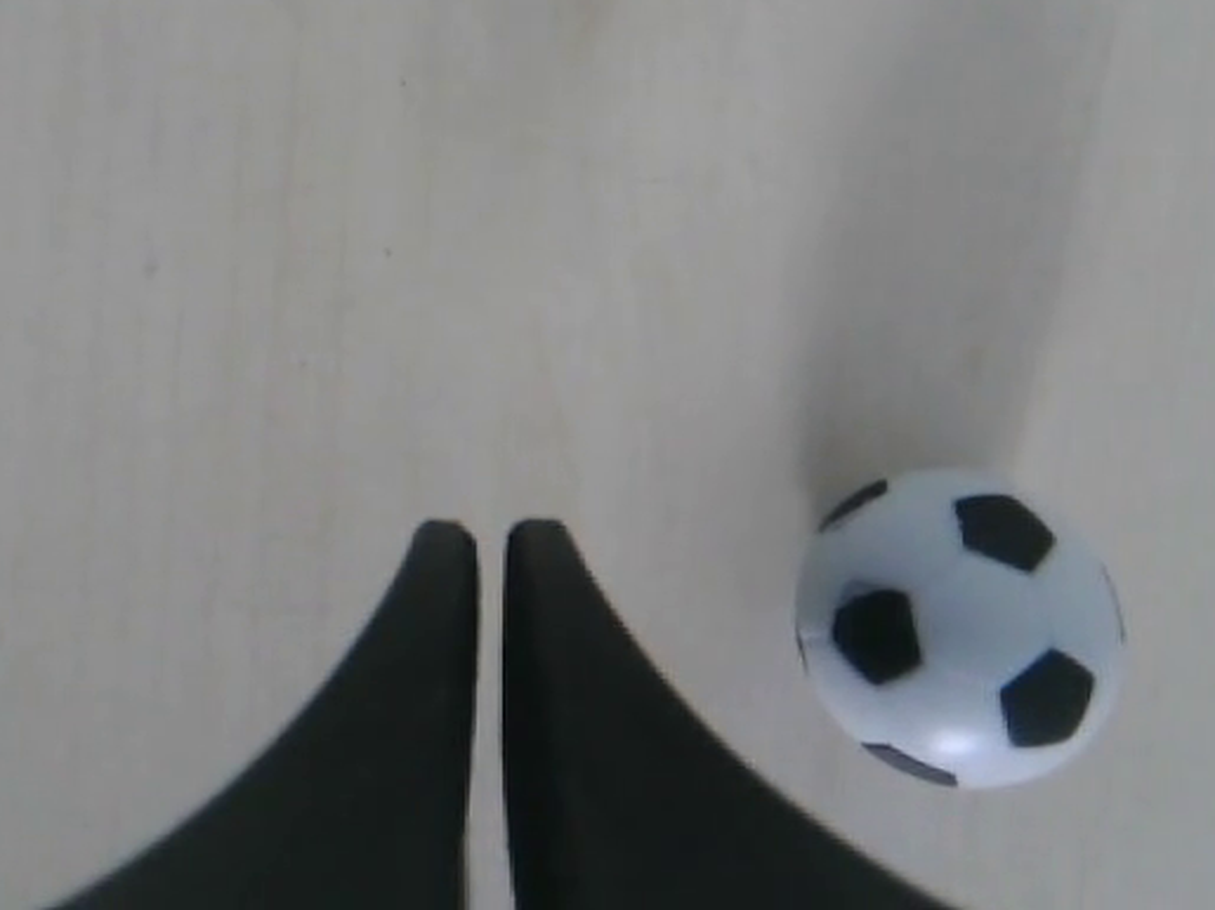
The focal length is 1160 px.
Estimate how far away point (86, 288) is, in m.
0.135
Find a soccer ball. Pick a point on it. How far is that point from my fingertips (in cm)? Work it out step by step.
Where the fingertips would meet: at (501, 604), depth ≈ 12.0 cm
Soccer ball: at (961, 628), depth ≈ 12.0 cm
Forward = object depth − fingertip depth = 12.0 − 12.0 = 0.0 cm
Right of the fingertips ≈ 4.7 cm
Down from the fingertips ≈ 0.2 cm
Straight-line distance = √(forward² + right² + down²) = √(0.0² + 4.7² + 0.2²) = 4.7 cm
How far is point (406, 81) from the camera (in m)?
0.137
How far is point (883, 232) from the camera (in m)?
0.148
